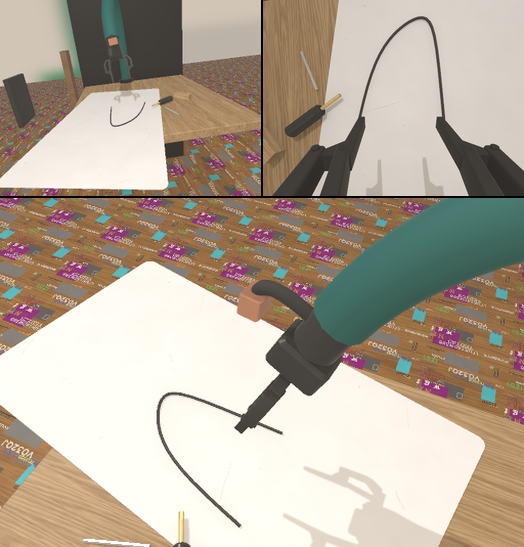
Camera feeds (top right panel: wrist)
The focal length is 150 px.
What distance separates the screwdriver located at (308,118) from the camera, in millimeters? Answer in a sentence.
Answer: The distance from the camera to the screwdriver located at (308,118) is 239 mm.
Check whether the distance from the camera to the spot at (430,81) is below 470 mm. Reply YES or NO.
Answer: YES
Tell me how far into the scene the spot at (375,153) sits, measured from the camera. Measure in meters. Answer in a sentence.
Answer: The spot at (375,153) lies at roughly 0.245 m from the camera.
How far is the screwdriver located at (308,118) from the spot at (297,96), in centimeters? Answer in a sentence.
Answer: The actual distance between the screwdriver located at (308,118) and the spot at (297,96) is close to 5.9 cm.
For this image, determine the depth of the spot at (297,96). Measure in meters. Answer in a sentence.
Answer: The spot at (297,96) has a depth from the camera of 0.270 m.
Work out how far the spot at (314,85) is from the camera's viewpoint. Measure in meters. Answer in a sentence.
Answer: The range from the camera to the spot at (314,85) is 0.262 m.
